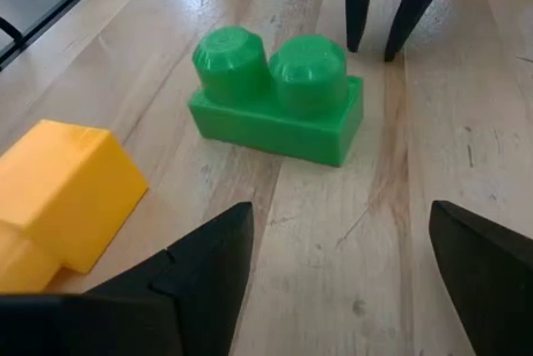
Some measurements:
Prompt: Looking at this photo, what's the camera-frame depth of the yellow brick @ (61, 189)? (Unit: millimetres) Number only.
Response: 110

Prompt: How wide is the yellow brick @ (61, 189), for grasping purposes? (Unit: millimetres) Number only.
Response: 42

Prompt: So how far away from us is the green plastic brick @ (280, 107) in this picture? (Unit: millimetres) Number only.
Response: 137

